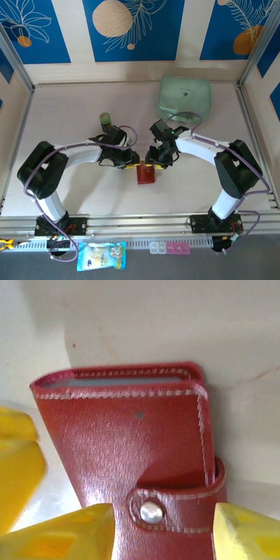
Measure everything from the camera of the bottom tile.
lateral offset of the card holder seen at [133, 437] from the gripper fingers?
Left by 1.2 centimetres

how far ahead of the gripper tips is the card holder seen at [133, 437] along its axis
2.3 centimetres

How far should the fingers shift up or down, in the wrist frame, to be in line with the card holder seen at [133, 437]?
Up by 1.7 centimetres

